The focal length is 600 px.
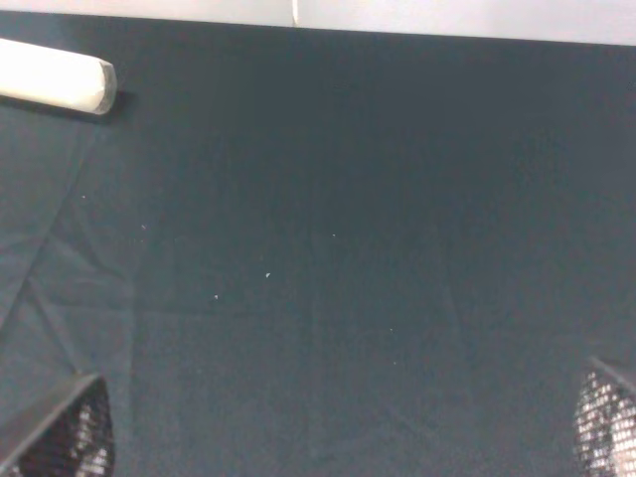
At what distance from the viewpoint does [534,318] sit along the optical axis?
0.424m

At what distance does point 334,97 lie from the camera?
574 mm

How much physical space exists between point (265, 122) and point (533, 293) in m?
0.273

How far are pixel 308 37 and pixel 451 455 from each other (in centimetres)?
44.5

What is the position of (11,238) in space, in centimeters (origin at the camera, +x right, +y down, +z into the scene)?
(-23.4, -0.1, 46.5)

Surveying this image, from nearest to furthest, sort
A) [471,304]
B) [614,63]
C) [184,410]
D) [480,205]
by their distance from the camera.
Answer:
[184,410]
[471,304]
[480,205]
[614,63]

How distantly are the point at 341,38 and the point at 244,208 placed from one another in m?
0.253

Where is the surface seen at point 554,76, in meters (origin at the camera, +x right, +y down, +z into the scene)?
(0.228, -0.159, 0.596)

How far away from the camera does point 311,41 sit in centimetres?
63.1

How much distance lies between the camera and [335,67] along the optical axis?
604mm

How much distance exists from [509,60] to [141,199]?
38.5 centimetres

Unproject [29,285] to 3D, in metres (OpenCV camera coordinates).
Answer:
(-0.208, 0.033, 0.438)

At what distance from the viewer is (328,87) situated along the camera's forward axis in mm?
582

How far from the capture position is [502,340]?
1.356 feet

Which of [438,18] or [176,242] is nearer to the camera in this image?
[176,242]

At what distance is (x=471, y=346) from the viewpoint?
0.410 metres

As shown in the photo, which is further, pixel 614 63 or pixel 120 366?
pixel 614 63

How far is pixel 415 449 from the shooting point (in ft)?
1.205

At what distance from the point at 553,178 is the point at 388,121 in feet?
0.493

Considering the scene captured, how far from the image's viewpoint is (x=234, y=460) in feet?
1.188

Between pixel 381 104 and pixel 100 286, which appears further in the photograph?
pixel 381 104

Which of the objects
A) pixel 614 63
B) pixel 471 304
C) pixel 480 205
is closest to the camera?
pixel 471 304

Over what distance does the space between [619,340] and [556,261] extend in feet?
0.233
